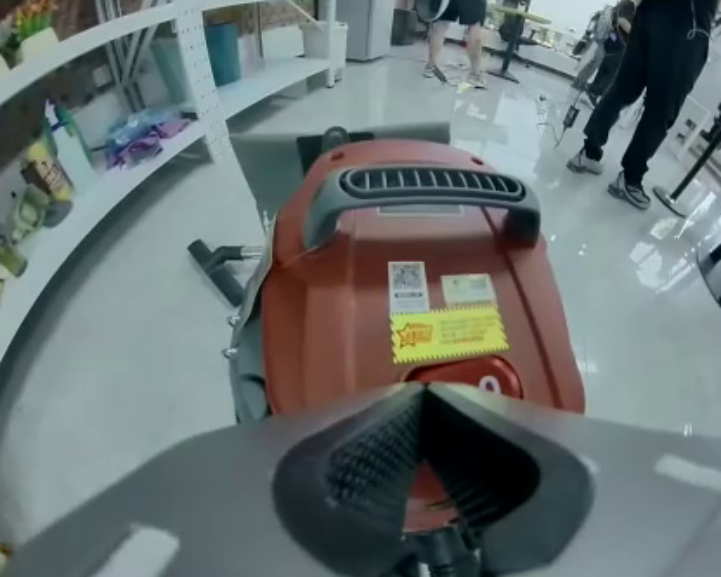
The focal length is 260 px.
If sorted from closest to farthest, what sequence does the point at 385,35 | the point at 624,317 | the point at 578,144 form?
1. the point at 624,317
2. the point at 578,144
3. the point at 385,35

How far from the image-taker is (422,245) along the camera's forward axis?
0.143m

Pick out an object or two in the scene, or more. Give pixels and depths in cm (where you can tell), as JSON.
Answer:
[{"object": "vacuum cleaner", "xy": [411, 285], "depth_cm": 13.3}, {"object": "round red switch", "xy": [467, 378]}]

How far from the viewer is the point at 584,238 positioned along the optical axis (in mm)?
708

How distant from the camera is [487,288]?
5.06 inches

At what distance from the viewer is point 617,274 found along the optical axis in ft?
2.020

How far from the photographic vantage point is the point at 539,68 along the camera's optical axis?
2.894 metres

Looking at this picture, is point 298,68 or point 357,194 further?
point 298,68

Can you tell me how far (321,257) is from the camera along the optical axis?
146 mm

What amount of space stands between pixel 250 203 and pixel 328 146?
69.7 centimetres

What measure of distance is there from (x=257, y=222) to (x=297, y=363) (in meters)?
0.737

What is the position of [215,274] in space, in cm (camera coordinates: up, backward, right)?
(2.9, -62.3, -34.9)

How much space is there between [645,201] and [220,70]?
2.187 m

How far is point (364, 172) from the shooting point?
0.136 metres

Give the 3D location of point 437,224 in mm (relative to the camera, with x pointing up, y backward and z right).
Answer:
(39, -148, 45)

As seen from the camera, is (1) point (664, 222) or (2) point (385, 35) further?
(2) point (385, 35)

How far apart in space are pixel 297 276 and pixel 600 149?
1579 mm

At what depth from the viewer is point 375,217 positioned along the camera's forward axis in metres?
0.153
